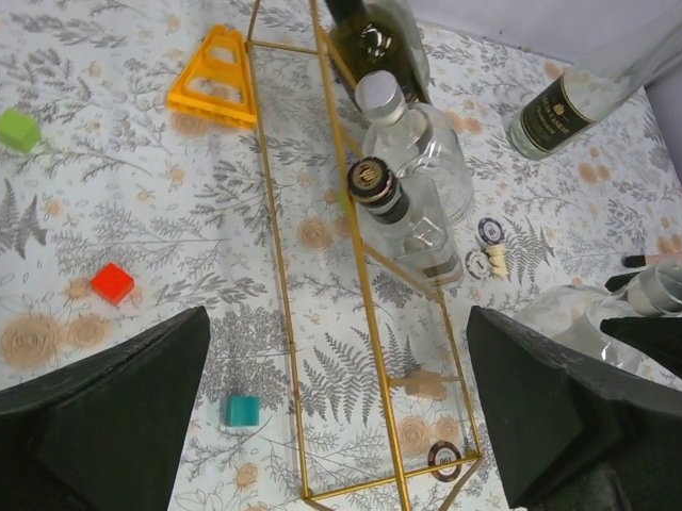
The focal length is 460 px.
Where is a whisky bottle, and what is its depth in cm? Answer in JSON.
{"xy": [367, 34], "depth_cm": 38.8}
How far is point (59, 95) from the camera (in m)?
0.454
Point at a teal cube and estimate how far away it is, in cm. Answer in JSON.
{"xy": [241, 404], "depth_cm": 39.8}
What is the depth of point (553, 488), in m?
0.091
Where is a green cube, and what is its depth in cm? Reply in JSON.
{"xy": [18, 133], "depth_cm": 40.5}
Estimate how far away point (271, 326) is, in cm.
45.7
